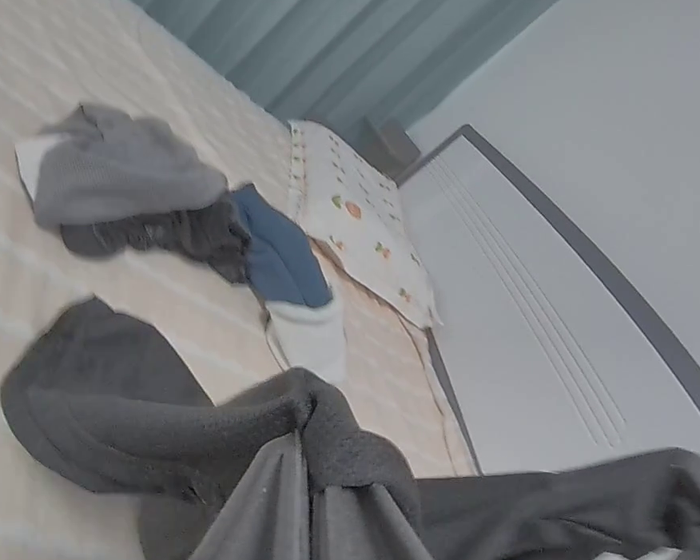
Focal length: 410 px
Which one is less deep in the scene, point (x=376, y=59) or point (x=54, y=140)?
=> Point (x=54, y=140).
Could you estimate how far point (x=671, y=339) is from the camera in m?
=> About 0.633 meters.
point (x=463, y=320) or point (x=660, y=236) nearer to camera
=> Point (x=660, y=236).
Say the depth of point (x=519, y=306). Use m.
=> About 0.903 meters.
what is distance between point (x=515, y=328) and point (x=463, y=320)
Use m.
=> About 0.142 meters.
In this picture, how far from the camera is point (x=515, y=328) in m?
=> About 0.878 meters.
